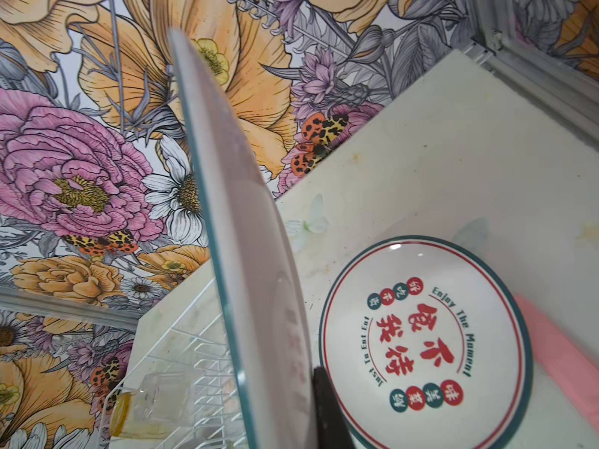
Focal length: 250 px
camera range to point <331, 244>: 41.0 cm
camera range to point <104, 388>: 77.0 cm
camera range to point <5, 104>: 39.9 cm
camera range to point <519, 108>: 29.4 cm
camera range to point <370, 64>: 42.7 cm
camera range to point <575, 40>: 29.6 cm
